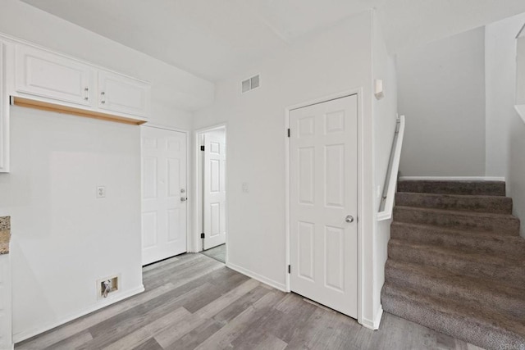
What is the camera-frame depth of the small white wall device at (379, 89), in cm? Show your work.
Edge pixels: (378, 78), (379, 99)
True size across the line of sight: about 17.5 cm
Apparent size = sqrt((379 - 378)^2 + (99 - 78)^2) = 21 px
Focal length: about 210 px
Depth = focal length * true size / apparent size = 210 * 17.5 / 21 = 175.0 cm
